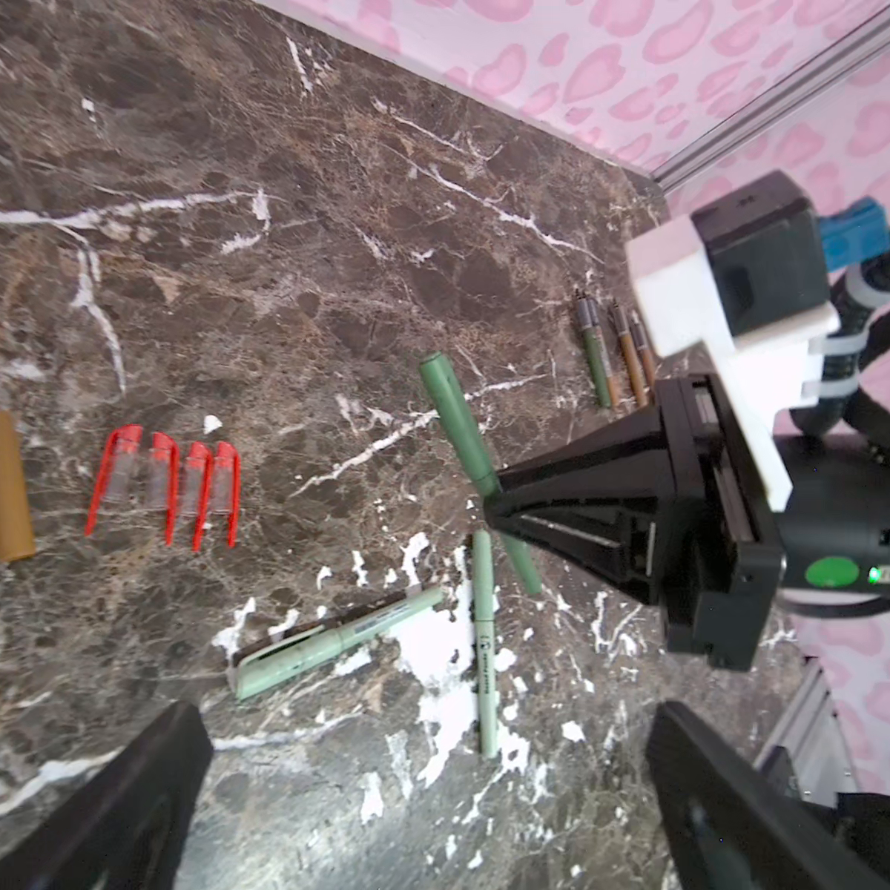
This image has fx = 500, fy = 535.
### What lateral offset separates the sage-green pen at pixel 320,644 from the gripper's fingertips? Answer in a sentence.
To be in line with the sage-green pen at pixel 320,644, the fingertips should slide 53 mm to the left.

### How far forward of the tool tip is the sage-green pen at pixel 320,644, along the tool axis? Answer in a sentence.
Measured along the approach axis, the fingertips are short of the sage-green pen at pixel 320,644 by 136 mm.

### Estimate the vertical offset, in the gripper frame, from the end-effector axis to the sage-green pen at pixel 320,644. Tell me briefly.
Shift 124 mm down.

